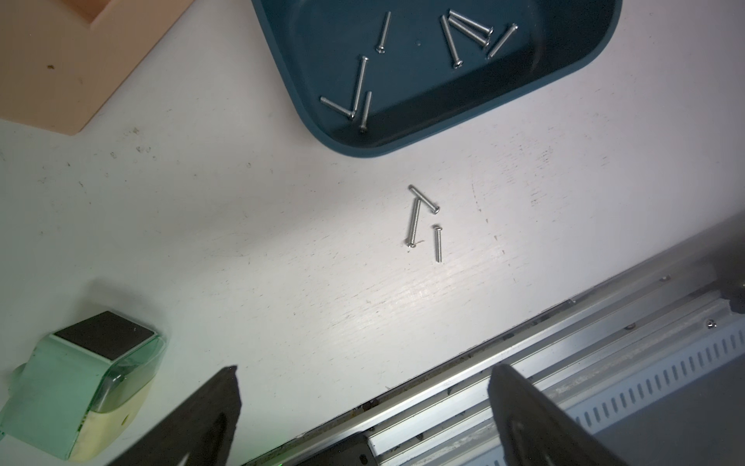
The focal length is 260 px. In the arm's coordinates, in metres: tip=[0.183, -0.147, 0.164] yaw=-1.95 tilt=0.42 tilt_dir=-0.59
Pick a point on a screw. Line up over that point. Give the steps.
Screw: pixel (446, 28)
Where the gripper would land: (353, 276)
Offset right in the image ≈ 0.086 m
Offset up in the image ≈ 0.213 m
Image right, in the arm's axes = (cos(yaw), sin(yaw)) = (cos(-1.95), sin(-1.95)) = (-0.370, -0.929)
Image up, in the arm's axes = (-sin(yaw), cos(yaw)) = (0.929, -0.370)
Move = offset right × image right + offset up × image up = 0.086 × (-0.370, -0.929) + 0.213 × (0.929, -0.370) = (0.166, -0.159) m
New position = tip + move = (0.183, -0.147) + (0.166, -0.159) = (0.349, -0.306) m
Distance to move = √(0.166² + (-0.159)²) = 0.230 m
Lined up to begin with (within 0.02 m)? 0.230 ≥ 0.02, so no
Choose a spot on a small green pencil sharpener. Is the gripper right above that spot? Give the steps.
Small green pencil sharpener: pixel (84, 381)
Where the gripper would land: (353, 276)
Offset right in the image ≈ -0.194 m
Offset up in the image ≈ -0.055 m
Image right, in the arm's axes = (cos(yaw), sin(yaw)) = (cos(-1.95), sin(-1.95)) = (-0.370, -0.929)
Image up, in the arm's axes = (-sin(yaw), cos(yaw)) = (0.929, -0.370)
Move = offset right × image right + offset up × image up = -0.194 × (-0.370, -0.929) + (-0.055) × (0.929, -0.370) = (0.021, 0.201) m
New position = tip + move = (0.183, -0.147) + (0.021, 0.201) = (0.204, 0.054) m
Distance to move = √(0.021² + 0.201²) = 0.202 m
Lined up (within 0.02 m)? 0.202 ≥ 0.02, so no
